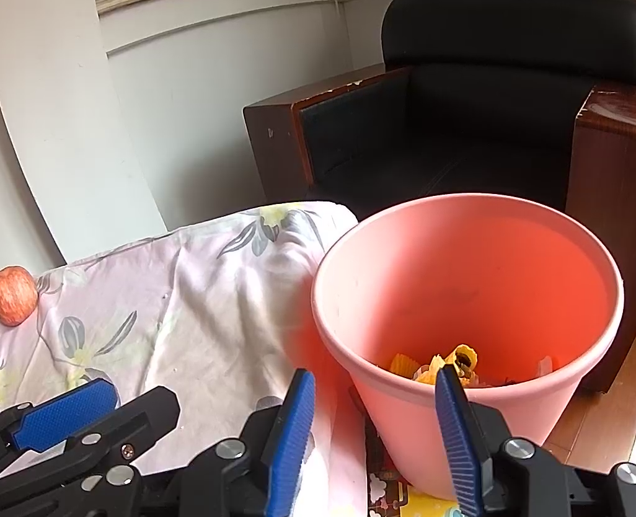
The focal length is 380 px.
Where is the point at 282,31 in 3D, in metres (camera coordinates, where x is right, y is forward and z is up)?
(-0.156, 1.233, 0.834)

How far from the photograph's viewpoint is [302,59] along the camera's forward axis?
4.392ft

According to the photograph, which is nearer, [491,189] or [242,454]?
[242,454]

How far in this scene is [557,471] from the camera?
0.195 ft

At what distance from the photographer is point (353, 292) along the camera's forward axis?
1.086 ft

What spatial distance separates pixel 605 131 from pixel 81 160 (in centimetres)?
98.2

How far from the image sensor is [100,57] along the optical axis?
0.679 meters

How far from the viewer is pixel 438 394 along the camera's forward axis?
11.0 cm

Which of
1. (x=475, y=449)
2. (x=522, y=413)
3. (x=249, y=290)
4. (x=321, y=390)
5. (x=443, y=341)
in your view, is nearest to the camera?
(x=475, y=449)

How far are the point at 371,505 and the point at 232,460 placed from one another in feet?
1.126

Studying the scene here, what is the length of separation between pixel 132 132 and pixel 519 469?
3.948 ft

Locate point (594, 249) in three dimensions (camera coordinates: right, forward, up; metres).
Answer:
(0.209, 0.236, 0.010)

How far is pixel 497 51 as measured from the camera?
0.841 meters

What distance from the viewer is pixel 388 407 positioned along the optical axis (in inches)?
8.40

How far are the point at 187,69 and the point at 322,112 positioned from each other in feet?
1.839

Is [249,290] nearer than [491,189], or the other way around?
[249,290]

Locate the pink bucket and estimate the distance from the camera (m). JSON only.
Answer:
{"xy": [543, 403], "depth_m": 0.172}

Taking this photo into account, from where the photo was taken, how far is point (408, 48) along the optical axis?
101.8 centimetres
